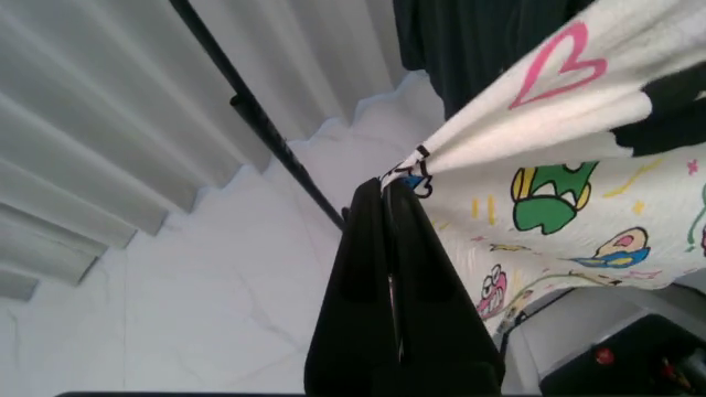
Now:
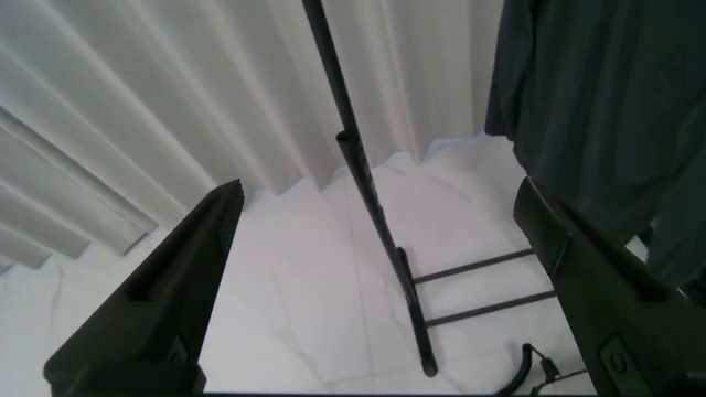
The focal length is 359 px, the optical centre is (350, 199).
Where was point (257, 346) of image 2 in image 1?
[231, 333]
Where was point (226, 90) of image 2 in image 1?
[136, 93]
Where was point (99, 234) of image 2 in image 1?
[46, 269]
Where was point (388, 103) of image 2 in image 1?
[304, 73]
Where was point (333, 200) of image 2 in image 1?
[275, 179]
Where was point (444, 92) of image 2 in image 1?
[354, 51]
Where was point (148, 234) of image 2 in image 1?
[99, 258]
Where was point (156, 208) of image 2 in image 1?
[101, 231]
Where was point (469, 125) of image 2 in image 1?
[386, 77]
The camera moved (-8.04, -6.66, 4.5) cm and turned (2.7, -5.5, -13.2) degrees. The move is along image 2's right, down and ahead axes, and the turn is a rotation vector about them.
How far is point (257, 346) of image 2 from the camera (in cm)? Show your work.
Match in image 1: (231, 333)
Lens distortion: small
Corrected for the turn = (231, 333) rotated by (-2.7, 5.5, 13.2) degrees = (238, 321)
Parallax in y = 321 - 346 = -25 px
Pixels from centre = 321 - 199 = 122 px
Depth = (focal length * move down - pixels from centre * move ahead) / parallax = (359 * (-6.66) - 122 * 4.5) / (-25) = (-2390.94 - 549) / (-25) = -2939.94 / (-25) = 117.6 cm
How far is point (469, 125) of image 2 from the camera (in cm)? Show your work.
Match in image 1: (386, 77)
Lens distortion: small
Corrected for the turn = (386, 77) rotated by (-2.7, 5.5, 13.2) degrees = (445, 109)
Parallax in x = 445 - 469 = -24 px
Pixels from centre = 445 - 350 = 95 px
Depth = (focal length * move right - pixels from centre * move ahead) / parallax = (359 * (-8.04) - 95 * 4.5) / (-24) = (-2886.36 - 427.5) / (-24) = -3313.86 / (-24) = 138.1 cm
